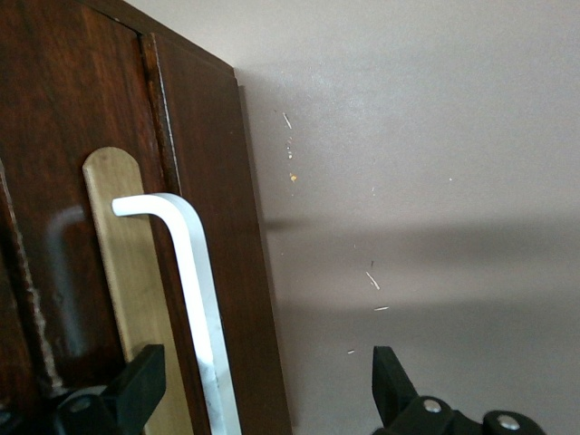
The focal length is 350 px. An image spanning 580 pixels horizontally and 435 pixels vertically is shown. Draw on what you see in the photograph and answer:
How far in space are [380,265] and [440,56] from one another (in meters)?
0.156

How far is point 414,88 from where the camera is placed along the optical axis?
0.810 ft

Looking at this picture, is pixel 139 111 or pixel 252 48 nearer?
pixel 139 111

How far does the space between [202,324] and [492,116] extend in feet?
0.747

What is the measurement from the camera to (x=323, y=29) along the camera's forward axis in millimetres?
256

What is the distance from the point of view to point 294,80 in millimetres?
267

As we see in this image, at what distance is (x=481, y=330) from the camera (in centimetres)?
26.2

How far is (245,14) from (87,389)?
0.266 meters

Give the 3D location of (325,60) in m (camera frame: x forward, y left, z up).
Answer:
(0.259, -0.024, 0.119)

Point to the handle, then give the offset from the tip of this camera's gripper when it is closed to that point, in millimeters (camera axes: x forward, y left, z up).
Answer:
[195, 272], offset (-28, 27, 42)

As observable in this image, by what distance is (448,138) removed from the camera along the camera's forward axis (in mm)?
247

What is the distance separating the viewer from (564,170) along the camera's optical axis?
232 mm

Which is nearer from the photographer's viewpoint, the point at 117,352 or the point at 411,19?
the point at 117,352

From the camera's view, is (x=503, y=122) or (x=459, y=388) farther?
(x=459, y=388)

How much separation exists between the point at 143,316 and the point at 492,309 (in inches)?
9.42

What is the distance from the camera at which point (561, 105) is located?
22.6 cm

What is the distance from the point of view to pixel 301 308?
0.297 metres

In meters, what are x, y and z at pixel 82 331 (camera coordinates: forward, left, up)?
(0.121, 0.073, -0.038)
